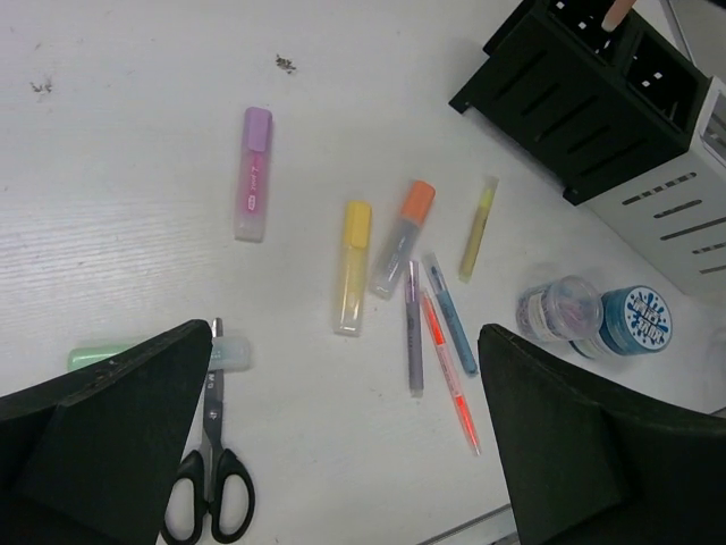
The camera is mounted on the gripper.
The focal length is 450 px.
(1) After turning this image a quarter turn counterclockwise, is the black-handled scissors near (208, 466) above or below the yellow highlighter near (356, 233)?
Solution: below
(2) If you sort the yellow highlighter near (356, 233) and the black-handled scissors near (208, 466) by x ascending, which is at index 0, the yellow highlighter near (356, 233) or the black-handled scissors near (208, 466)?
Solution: the black-handled scissors
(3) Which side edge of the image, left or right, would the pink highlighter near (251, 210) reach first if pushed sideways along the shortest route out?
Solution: left
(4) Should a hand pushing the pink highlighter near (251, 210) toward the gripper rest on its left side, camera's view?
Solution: yes
